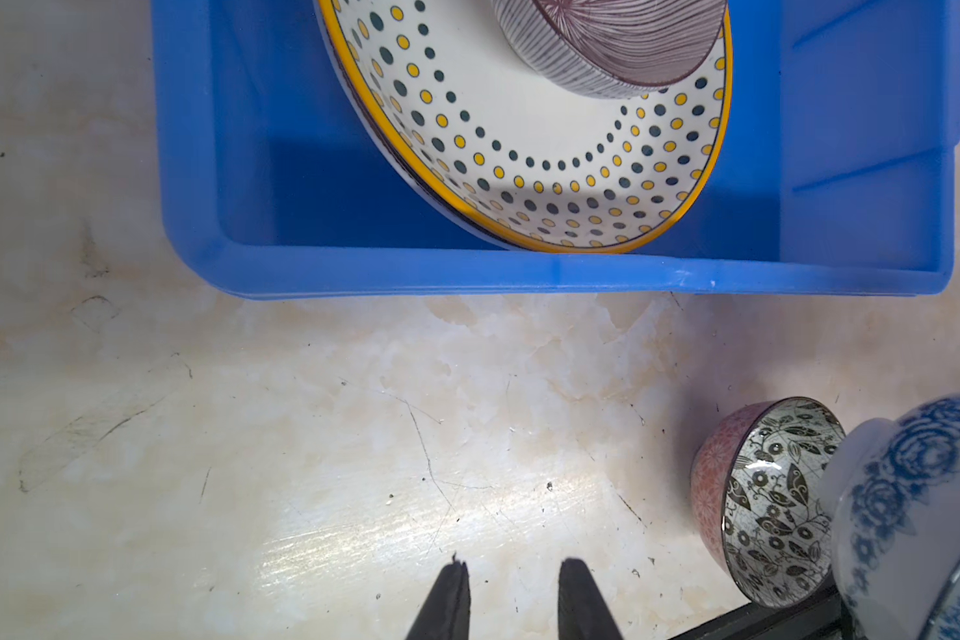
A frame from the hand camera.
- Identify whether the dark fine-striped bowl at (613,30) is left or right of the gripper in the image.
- right
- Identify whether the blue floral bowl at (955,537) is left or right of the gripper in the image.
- right
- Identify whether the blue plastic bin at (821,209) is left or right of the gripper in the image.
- right
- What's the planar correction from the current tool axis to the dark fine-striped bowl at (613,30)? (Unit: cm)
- 5.3 centimetres to the right; 11.9 centimetres up
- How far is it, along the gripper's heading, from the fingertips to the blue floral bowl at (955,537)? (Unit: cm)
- 3.1 centimetres
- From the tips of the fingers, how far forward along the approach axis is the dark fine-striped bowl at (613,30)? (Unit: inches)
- 7.3 inches
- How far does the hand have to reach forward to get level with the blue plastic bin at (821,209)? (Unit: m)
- 0.241 metres
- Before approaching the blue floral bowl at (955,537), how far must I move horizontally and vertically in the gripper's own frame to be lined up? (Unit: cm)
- 13.8 centimetres to the right; 2.2 centimetres down
